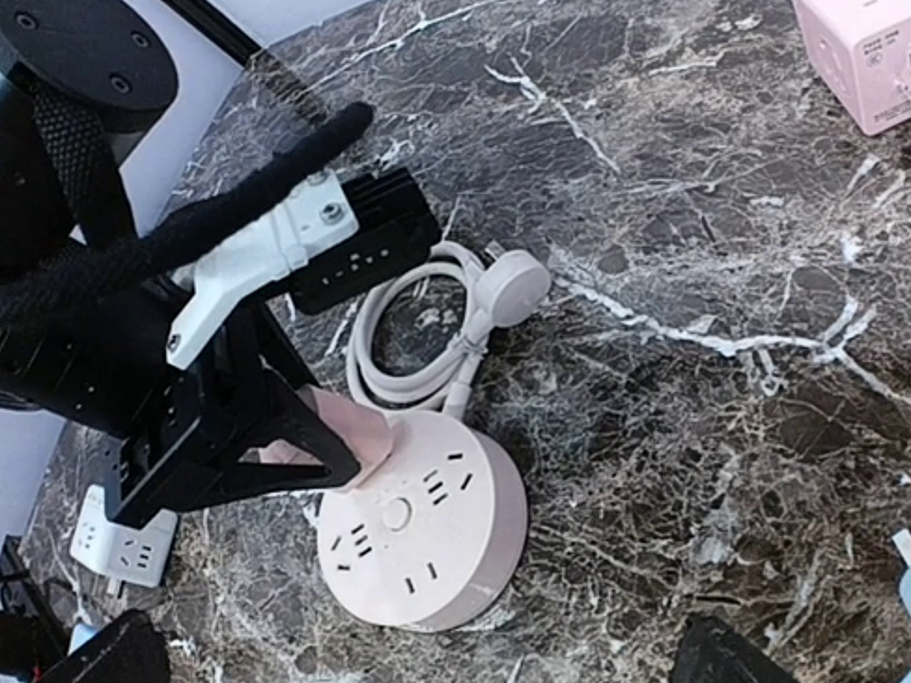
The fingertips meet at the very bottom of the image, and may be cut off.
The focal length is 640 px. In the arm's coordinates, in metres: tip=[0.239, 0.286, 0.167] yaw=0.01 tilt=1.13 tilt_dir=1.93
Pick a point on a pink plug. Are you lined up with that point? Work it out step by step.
Pink plug: pixel (878, 21)
Going straight down, the gripper lands at: (677, 664)
Gap right in the picture: about 0.157 m
Gap up in the picture: about 0.201 m
Picture right, in the arm's axes = (cos(yaw), sin(yaw)) = (cos(0.01), sin(0.01)) = (1.000, 0.010)
Picture up, in the arm's axes = (-sin(yaw), cos(yaw)) = (-0.010, 1.000)
Move = gap right * picture right + gap up * picture up = 0.157 * (1.000, 0.010) + 0.201 * (-0.010, 1.000) = (0.155, 0.203) m
New position = tip + move = (0.239, 0.286) + (0.155, 0.203) = (0.394, 0.489) m
Distance to move = sqrt(0.155^2 + 0.203^2) = 0.255 m
Lined up (within 0.02 m)? 0.255 >= 0.02, so no
